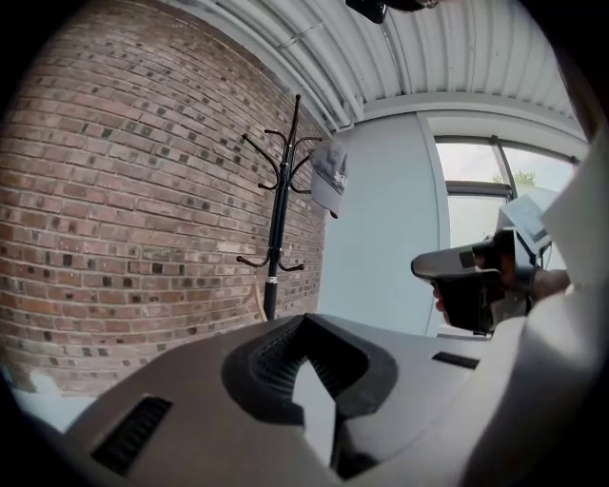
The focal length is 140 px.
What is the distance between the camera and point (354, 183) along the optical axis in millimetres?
1429

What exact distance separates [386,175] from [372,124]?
2.544ft

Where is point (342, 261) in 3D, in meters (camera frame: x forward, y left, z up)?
(1.429, -0.372, -0.182)

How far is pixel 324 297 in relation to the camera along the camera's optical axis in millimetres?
1486

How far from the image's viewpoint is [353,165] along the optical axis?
1452 mm

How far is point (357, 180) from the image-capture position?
1416 mm

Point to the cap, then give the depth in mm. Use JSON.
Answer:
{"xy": [329, 177], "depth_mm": 422}

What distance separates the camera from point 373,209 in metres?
1.30

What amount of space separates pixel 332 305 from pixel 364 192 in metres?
1.22

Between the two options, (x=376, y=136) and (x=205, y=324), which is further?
(x=376, y=136)

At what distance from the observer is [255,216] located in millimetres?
820

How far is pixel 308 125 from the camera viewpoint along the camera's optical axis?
1207 millimetres

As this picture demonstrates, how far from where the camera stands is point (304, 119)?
1.14 metres

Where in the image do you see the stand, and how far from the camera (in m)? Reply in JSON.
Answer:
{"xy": [279, 224], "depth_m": 0.564}

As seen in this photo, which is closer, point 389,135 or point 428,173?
point 428,173

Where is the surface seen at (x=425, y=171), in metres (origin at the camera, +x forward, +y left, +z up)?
(1.028, -1.124, 0.671)

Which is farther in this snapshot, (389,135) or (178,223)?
(389,135)

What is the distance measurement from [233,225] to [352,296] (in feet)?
3.96

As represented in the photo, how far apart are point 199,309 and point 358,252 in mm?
1307
